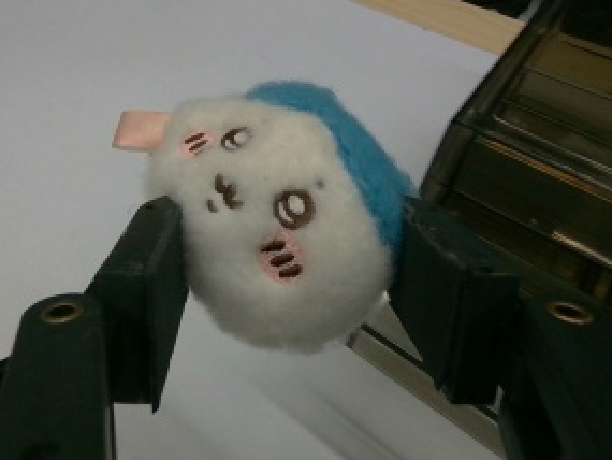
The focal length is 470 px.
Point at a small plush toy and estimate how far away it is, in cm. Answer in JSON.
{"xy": [284, 183], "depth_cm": 7.4}
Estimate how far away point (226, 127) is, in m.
0.08
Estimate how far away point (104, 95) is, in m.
0.33
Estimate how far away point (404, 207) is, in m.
0.08
